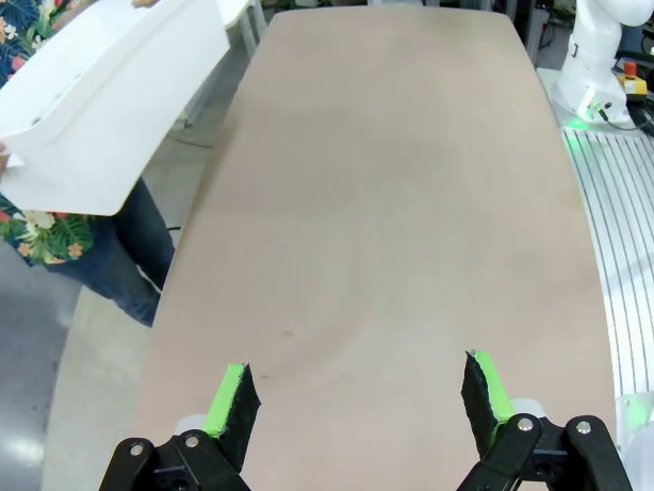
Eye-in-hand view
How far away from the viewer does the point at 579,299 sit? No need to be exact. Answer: around 419mm
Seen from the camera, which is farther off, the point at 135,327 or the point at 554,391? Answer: the point at 135,327
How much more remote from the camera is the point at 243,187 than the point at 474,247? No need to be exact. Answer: around 107mm
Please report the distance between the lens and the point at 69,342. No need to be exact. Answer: around 1534mm
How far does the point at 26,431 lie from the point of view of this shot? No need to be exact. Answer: around 1306mm
